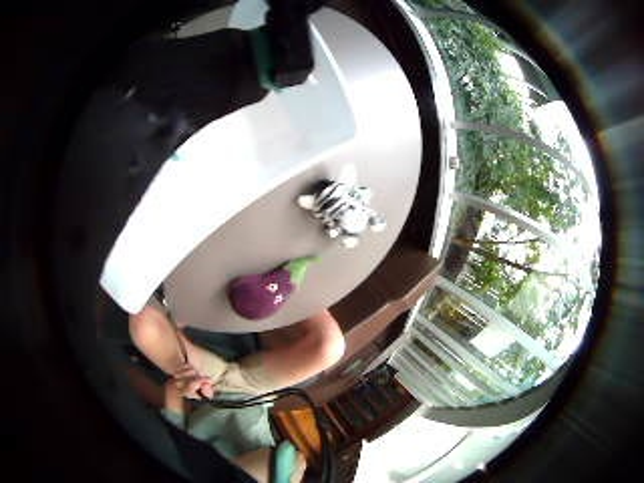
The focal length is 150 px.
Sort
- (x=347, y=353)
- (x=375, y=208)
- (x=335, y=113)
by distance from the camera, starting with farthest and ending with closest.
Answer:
1. (x=347, y=353)
2. (x=375, y=208)
3. (x=335, y=113)

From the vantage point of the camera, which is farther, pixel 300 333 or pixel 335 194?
pixel 300 333

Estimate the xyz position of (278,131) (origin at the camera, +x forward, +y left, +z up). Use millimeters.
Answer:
(220, 81, 171)

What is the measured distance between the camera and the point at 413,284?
0.95 metres

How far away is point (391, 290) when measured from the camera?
955 mm

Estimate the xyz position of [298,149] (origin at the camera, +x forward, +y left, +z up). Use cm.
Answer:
(22.5, 4.5, 13.4)

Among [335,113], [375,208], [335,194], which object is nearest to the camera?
[335,113]

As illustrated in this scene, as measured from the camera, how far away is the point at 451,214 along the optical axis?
130.1 cm

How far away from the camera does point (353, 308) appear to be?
902 mm

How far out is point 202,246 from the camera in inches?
9.09

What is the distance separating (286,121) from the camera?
217 millimetres

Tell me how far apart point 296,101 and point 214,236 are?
0.26 metres

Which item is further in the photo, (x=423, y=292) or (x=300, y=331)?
(x=423, y=292)

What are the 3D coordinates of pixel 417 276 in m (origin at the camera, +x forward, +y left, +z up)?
(1.002, -0.676, -0.329)

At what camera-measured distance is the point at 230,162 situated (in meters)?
0.20

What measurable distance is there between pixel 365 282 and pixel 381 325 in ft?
1.19

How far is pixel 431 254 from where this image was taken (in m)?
1.26

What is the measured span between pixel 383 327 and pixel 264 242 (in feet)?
4.04

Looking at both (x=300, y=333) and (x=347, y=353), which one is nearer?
(x=300, y=333)

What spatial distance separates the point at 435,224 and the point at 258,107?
1383 mm

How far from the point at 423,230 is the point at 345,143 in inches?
62.98

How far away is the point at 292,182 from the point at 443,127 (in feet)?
3.76

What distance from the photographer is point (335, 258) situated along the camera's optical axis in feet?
1.36
